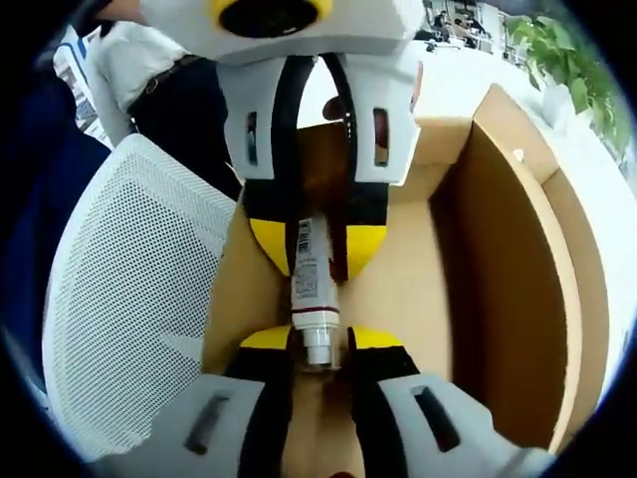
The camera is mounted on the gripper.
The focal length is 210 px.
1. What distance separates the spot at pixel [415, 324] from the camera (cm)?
12.8
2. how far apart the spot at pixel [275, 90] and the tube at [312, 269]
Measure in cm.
10.2
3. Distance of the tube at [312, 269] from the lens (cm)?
13.0
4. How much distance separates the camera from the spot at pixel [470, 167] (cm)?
12.0
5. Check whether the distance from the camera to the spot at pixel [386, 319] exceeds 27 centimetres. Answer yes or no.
No
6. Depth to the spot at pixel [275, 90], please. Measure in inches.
2.8
